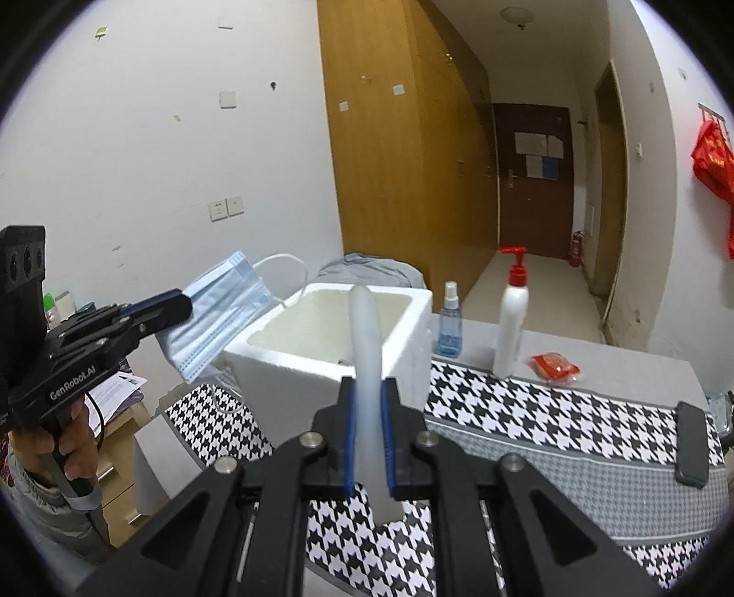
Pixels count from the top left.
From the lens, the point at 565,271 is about 2725 mm away.
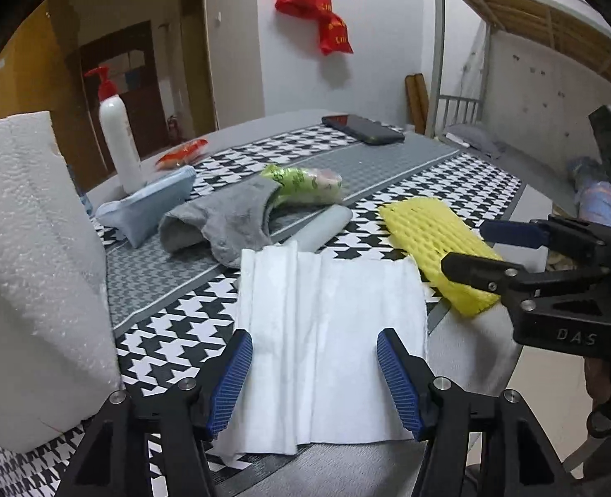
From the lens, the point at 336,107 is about 1513 mm away.
